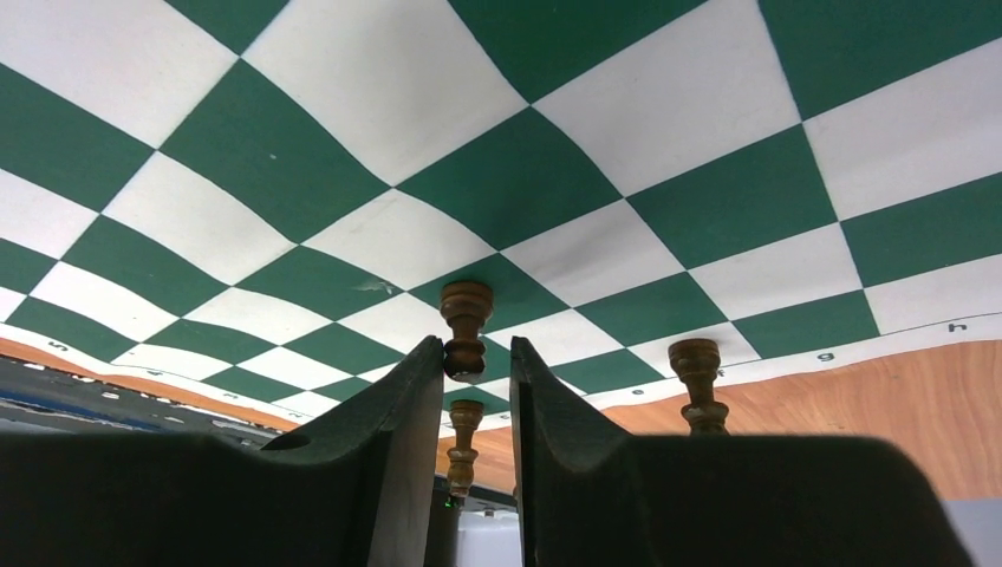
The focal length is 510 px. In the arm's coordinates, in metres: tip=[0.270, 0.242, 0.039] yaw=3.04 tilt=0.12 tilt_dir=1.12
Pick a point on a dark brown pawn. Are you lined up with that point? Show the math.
Dark brown pawn: at (464, 311)
Where the gripper would land: (476, 347)
Gap right in the image ≈ -0.004 m
Gap up in the image ≈ 0.007 m
Image right, in the arm's axes = (cos(yaw), sin(yaw)) = (cos(3.04), sin(3.04)) = (-0.995, 0.101)
Image up, in the arm's axes = (-sin(yaw), cos(yaw)) = (-0.101, -0.995)
Move = gap right × image right + gap up × image up = -0.004 × (-0.995, 0.101) + 0.007 × (-0.101, -0.995) = (0.003, -0.007) m
New position = tip + move = (0.270, 0.242) + (0.003, -0.007) = (0.273, 0.235) m
Distance to move = √(0.003² + (-0.007)²) = 0.008 m
Lined up (within 0.02 m)? 0.008 < 0.02, so yes
